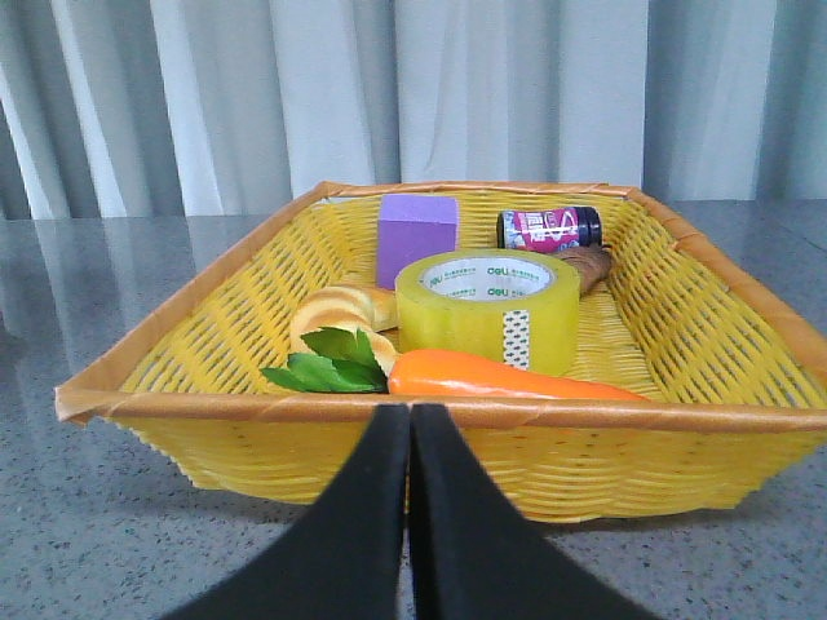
Is a rightward sweep from the image centre the one that risks meeting the yellow basket at pixel (681, 330)?
Answer:
yes
To move the yellow basket at pixel (681, 330) farther from the middle of the picture, which way would it have to go, left or right?
Answer:
right
